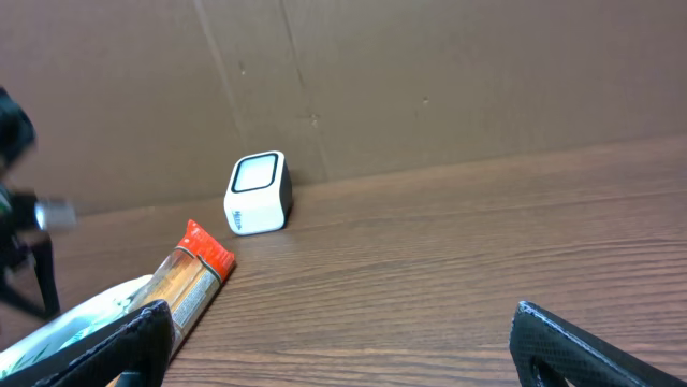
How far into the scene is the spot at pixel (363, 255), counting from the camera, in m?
Roughly 0.429m.
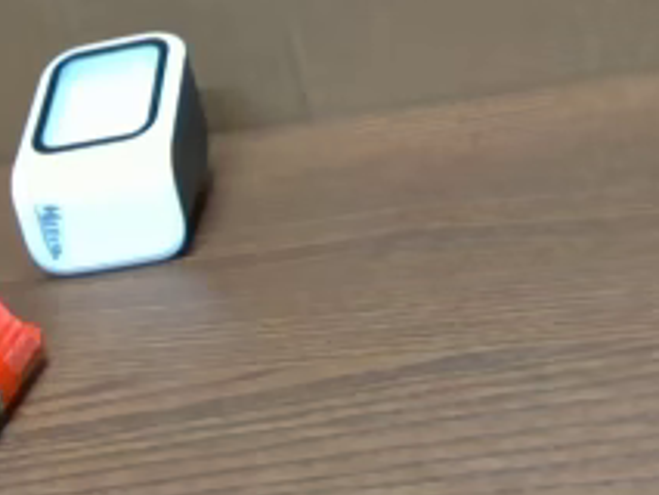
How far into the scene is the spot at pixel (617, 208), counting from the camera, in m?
Roughly 0.478m.
